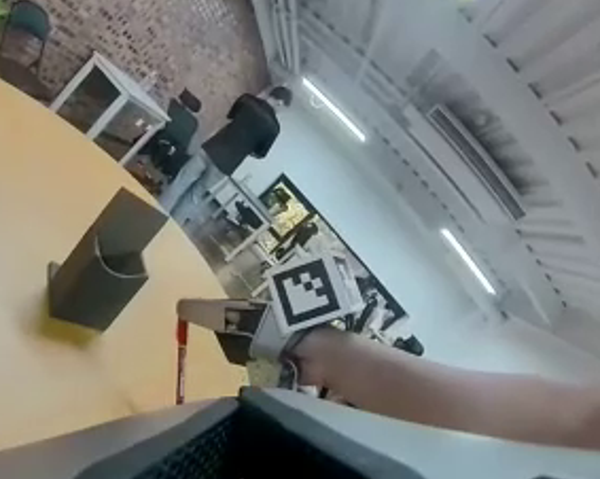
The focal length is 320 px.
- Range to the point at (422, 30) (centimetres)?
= 198.8
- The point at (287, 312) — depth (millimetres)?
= 281
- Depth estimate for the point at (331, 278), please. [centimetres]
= 28.7
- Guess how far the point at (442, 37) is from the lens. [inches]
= 77.6
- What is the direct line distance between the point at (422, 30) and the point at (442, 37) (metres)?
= 0.137
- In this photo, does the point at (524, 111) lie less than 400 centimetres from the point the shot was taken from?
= yes
